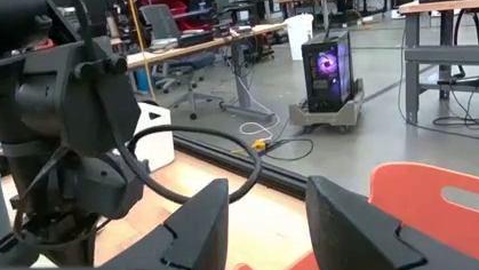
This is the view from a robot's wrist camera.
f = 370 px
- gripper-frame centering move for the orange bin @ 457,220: 170 millimetres right; 114 millimetres down
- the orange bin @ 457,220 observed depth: 290 millimetres
